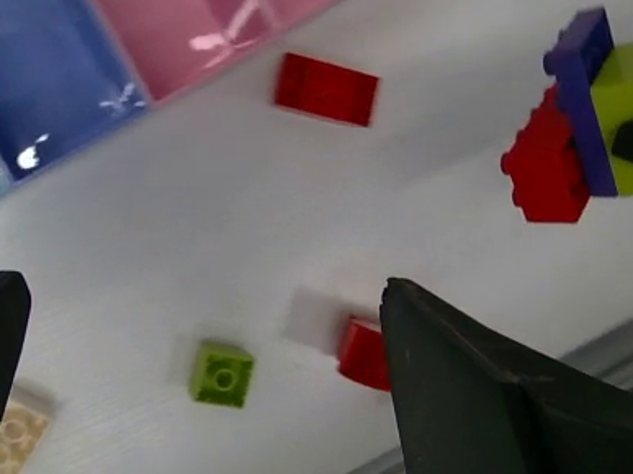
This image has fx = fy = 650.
Looking at this frame, how far are the fingertips from the red lego at (x=314, y=89)? Measure in inches.
10 inches
Tell me whether the jaws would still fall short of the dark purple lego at (x=579, y=53) once pushed 9 inches along their axis.
no
Identify whether the dark purple lego at (x=579, y=53) is left or right of the gripper in the image.
right
